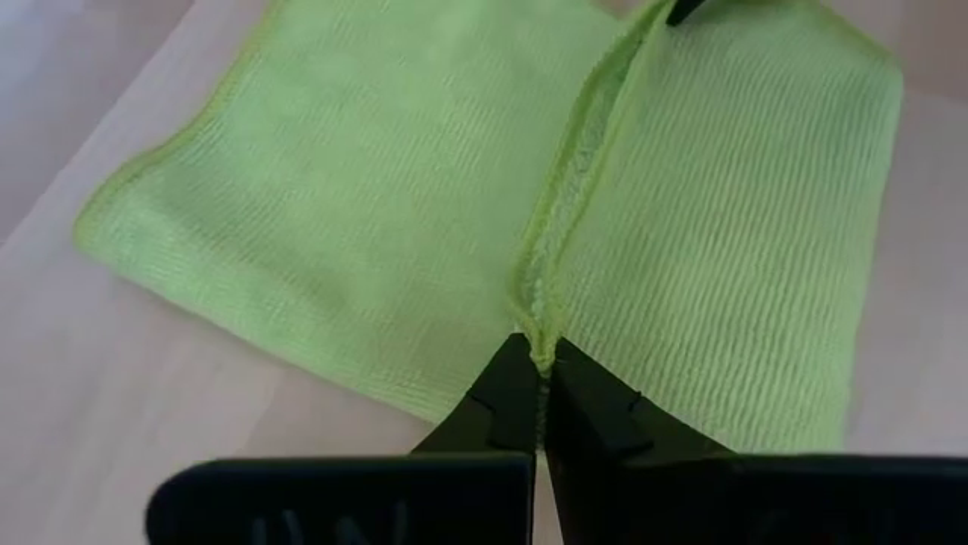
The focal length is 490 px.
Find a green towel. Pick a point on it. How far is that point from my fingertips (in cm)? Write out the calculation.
Where the fingertips would meet: at (533, 362), depth ≈ 11.0 cm
Green towel: at (374, 217), depth ≈ 14.7 cm
Forward = object depth − fingertip depth = 14.7 − 11.0 = 3.7 cm
Right of the fingertips ≈ -4.4 cm
Down from the fingertips ≈ -3.7 cm
Total distance = √(forward² + right² + down²) = √(3.7² + (-4.4)² + (-3.7)²) = 6.8 cm
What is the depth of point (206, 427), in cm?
13.0
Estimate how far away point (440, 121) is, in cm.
15.6
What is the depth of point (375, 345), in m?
0.14
